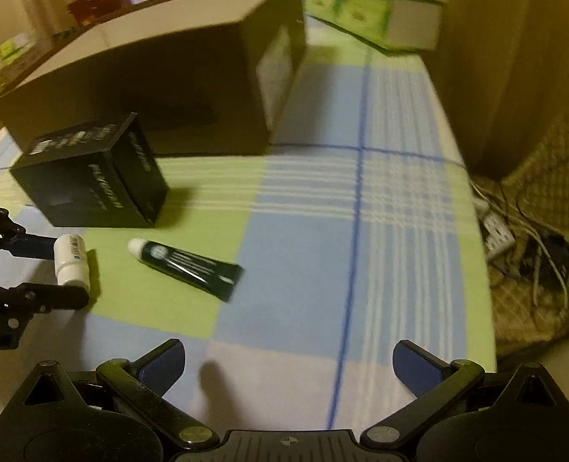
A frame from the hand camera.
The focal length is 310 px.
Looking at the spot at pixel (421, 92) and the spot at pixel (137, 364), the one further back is the spot at pixel (421, 92).
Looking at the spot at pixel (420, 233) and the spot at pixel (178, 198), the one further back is the spot at pixel (178, 198).
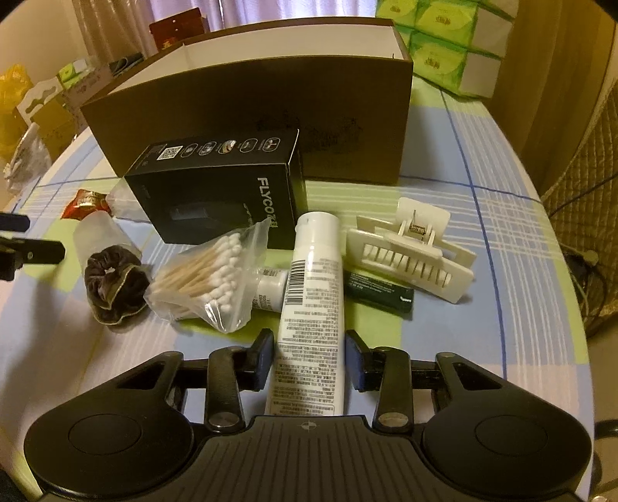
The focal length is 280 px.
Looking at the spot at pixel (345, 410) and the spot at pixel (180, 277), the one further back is the spot at pixel (180, 277).
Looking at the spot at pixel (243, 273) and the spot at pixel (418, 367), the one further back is the spot at pixel (243, 273).
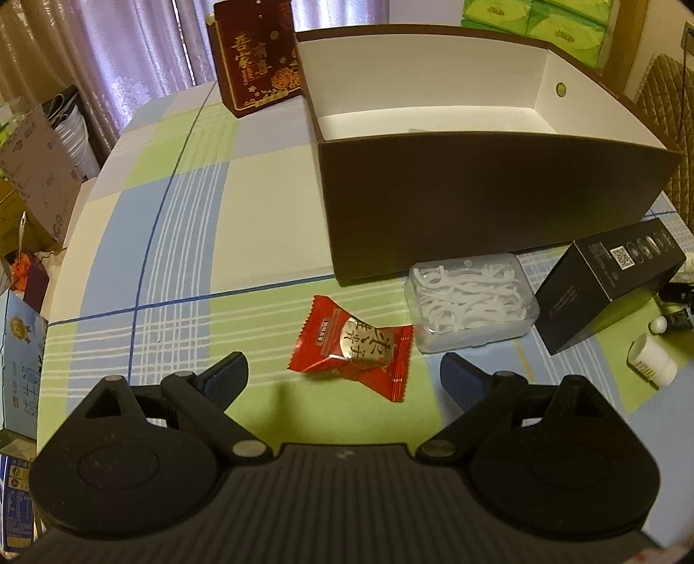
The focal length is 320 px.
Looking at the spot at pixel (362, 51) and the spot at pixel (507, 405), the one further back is the spot at pixel (362, 51).
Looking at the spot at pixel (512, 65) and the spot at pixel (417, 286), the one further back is the spot at pixel (512, 65).
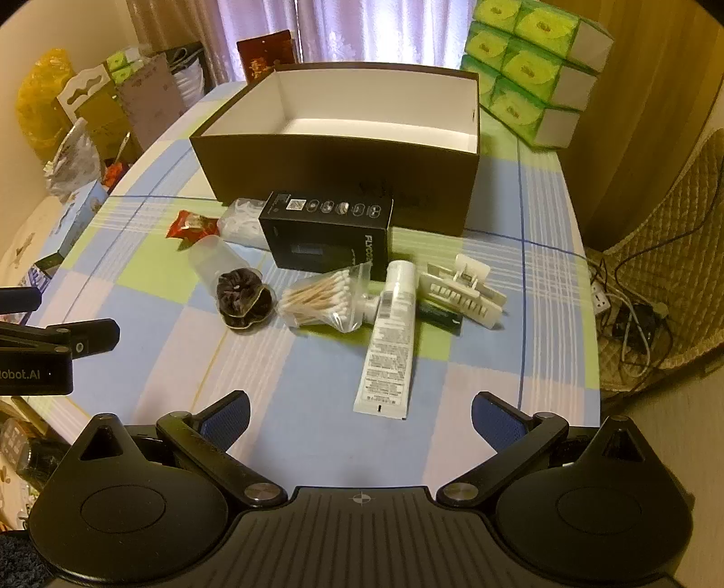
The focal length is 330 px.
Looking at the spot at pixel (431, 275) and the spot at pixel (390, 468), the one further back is the spot at pixel (431, 275).
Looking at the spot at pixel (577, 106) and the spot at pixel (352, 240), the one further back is the spot at pixel (577, 106).
